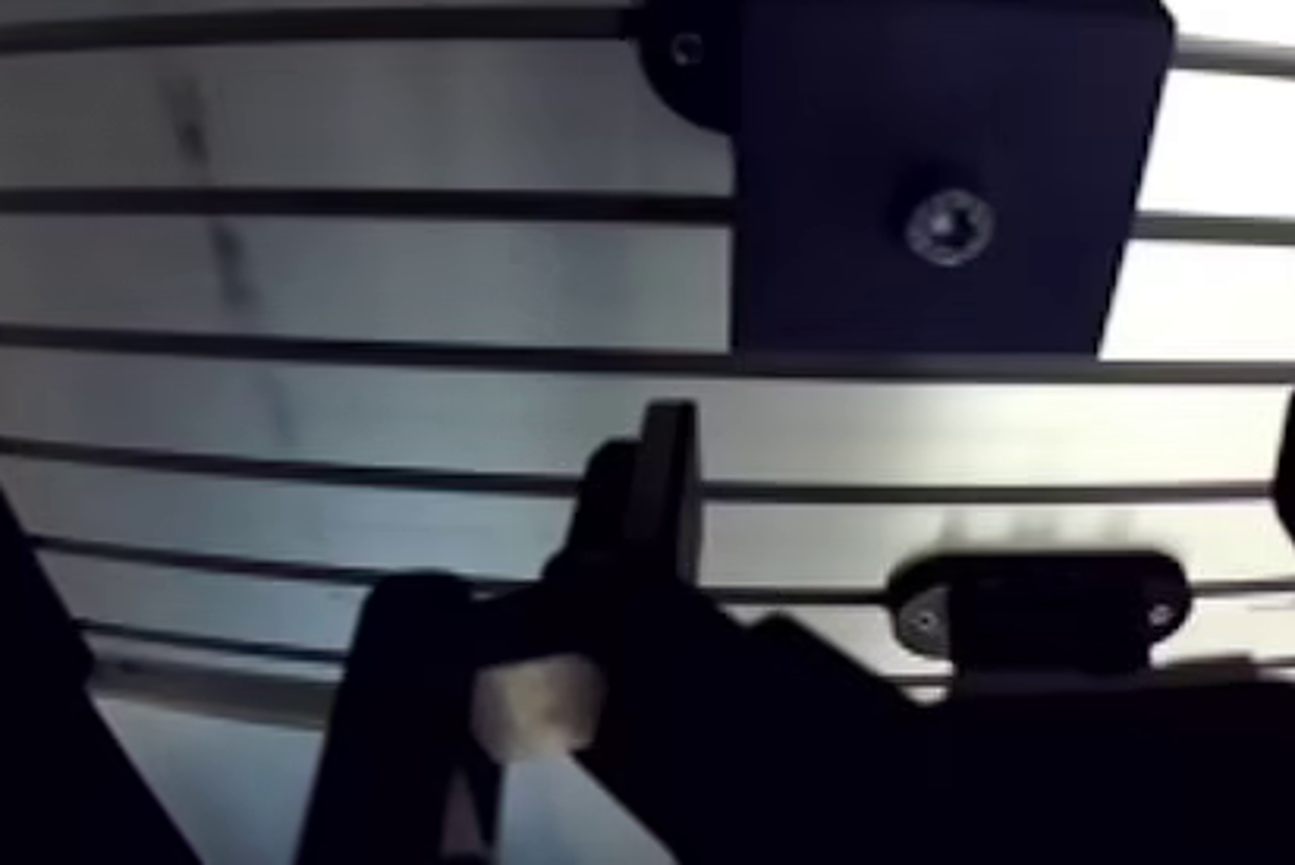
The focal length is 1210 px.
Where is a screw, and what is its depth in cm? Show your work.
Pixel: (953, 218)
Endpoints: (920, 257), (980, 197)
Size in the image = sqrt((980 - 920)^2 + (257 - 197)^2) = 85 px
Actual size ≈ 1.5 cm
Distance = focal length * actual size / size in the image = 1210 * 1.5 / 85 = 21.4 cm
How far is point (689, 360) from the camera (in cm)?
33.1
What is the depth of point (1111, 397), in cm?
33.9
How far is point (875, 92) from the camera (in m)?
0.201
